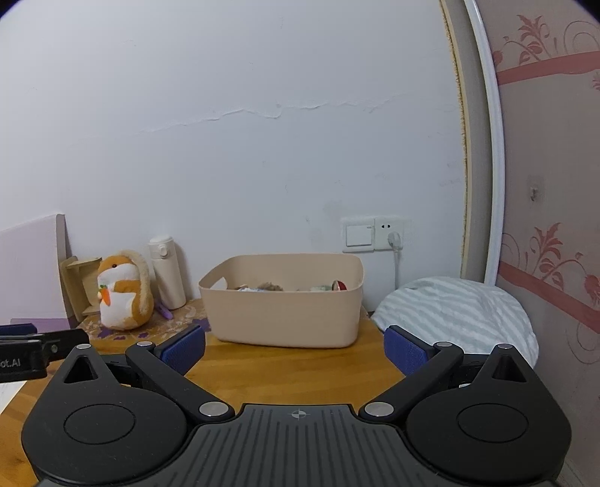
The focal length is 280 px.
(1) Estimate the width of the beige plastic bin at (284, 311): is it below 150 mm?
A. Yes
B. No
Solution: B. No
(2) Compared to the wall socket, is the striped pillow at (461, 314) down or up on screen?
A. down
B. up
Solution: A. down
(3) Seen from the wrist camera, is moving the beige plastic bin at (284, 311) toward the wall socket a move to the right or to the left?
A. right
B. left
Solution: A. right
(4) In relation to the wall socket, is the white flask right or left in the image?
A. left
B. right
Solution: A. left
